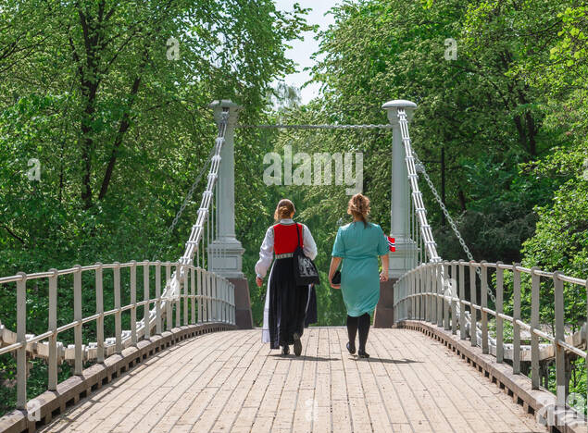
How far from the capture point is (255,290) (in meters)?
44.6

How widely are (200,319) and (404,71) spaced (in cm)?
1312

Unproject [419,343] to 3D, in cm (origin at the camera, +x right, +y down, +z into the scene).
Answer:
(161, 162, 1546)

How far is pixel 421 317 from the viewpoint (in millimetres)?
19412

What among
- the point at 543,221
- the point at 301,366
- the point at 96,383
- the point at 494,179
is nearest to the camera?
the point at 96,383

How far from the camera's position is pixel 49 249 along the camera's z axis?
77.2ft

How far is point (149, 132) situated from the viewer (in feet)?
84.1

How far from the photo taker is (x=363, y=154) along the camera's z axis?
31.5 m

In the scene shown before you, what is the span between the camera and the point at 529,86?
29.1m

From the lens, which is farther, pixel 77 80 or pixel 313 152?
pixel 313 152

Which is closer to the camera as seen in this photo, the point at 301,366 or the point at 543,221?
the point at 301,366

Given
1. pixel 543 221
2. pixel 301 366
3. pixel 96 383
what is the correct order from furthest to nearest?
pixel 543 221 → pixel 301 366 → pixel 96 383

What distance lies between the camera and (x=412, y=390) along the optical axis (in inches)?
386

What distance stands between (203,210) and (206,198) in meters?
0.63

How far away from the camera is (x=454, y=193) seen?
32560 millimetres

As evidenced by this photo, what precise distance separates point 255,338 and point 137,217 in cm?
808

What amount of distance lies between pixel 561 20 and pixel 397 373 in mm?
7320

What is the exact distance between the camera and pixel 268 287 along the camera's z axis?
13172mm

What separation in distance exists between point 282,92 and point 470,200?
226 inches

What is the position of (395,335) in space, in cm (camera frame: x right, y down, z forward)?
(148, 172, 1758)

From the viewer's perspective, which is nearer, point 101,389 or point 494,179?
point 101,389

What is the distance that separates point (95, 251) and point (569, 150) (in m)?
9.15

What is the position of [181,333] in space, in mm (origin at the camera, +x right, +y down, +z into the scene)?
(-1489, 1558, 16170)
